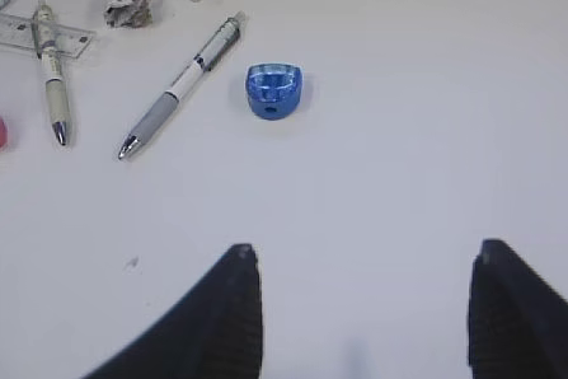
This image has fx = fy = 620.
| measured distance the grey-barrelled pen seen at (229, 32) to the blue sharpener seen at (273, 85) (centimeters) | 7 |
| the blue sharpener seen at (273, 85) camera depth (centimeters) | 42 |
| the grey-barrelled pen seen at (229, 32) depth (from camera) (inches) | 18 |
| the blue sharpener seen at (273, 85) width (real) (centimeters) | 4 |
